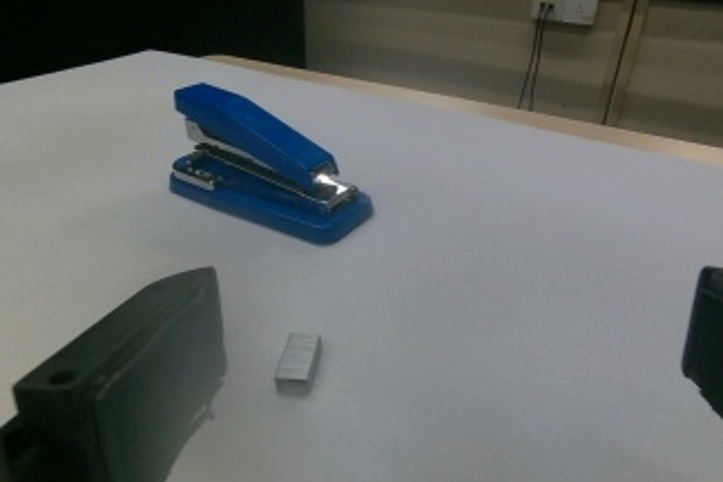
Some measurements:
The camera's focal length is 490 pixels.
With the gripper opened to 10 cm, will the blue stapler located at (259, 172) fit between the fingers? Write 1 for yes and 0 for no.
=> 1
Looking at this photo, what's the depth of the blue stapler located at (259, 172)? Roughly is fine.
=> Roughly 28 cm.
